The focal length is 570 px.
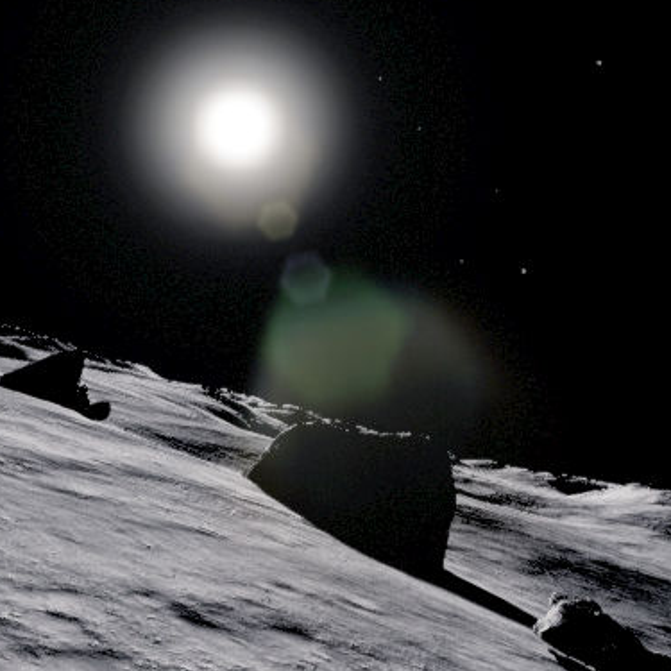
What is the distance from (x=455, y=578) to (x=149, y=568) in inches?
844

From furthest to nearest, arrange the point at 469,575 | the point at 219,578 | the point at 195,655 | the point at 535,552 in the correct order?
the point at 535,552
the point at 469,575
the point at 219,578
the point at 195,655

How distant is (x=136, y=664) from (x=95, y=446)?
22160 millimetres

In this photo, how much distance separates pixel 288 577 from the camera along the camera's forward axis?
1450 cm

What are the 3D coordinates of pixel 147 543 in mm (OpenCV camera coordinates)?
(-4404, 4650, 13750)

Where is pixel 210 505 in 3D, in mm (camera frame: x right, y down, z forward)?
(-4549, 5812, 21063)

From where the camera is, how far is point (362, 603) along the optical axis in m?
14.3

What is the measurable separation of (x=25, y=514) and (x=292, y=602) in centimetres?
622

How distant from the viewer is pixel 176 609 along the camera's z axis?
1016 centimetres

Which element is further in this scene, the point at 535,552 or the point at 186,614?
the point at 535,552

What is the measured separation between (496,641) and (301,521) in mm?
11390

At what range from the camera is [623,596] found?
67.6m

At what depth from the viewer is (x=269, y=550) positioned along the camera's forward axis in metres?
16.7

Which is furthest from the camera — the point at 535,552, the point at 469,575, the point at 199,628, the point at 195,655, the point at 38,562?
the point at 535,552

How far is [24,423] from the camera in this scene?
29.0 m

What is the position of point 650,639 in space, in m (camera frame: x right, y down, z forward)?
(24.87, 23.74, 52.96)

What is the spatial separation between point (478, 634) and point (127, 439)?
25531 mm

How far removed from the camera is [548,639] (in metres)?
15.4

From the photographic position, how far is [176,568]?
12.5 meters

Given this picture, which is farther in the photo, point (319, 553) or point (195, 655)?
point (319, 553)

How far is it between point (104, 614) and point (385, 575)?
1107 centimetres

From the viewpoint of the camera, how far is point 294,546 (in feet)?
59.9

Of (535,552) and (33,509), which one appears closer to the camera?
(33,509)
